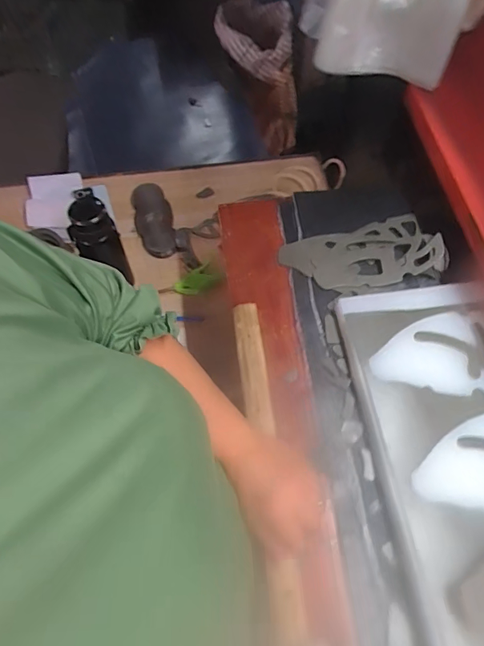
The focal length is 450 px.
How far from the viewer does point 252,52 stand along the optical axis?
62.74 inches

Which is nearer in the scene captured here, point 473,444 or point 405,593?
point 405,593

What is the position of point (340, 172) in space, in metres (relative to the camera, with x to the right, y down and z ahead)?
(0.240, -0.368, 1.104)

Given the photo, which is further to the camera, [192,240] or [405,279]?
[192,240]

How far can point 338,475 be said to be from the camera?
50.6 cm

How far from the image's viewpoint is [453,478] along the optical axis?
1.555 ft

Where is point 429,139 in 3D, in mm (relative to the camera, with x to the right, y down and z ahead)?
(236, -231, 567)

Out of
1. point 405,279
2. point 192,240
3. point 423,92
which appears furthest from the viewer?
point 192,240

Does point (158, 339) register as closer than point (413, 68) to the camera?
Yes

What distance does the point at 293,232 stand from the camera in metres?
0.67

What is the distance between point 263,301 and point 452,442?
11.16 inches

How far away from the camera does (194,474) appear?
310mm

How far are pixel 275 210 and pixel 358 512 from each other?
43.9 cm

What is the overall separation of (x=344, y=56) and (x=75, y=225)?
1.574 ft

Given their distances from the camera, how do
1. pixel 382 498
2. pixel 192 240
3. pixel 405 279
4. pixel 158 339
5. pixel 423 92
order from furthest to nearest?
pixel 192 240 → pixel 405 279 → pixel 423 92 → pixel 382 498 → pixel 158 339

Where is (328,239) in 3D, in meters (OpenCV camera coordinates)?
(0.126, -0.123, 0.662)

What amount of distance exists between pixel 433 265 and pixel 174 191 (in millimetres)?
673

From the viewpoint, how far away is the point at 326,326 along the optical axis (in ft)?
1.94

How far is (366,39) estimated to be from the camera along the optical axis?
19.31 inches

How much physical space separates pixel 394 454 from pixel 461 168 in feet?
1.18

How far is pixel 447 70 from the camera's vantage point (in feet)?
1.67

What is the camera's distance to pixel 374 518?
48.2 centimetres

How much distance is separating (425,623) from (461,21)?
0.61 meters
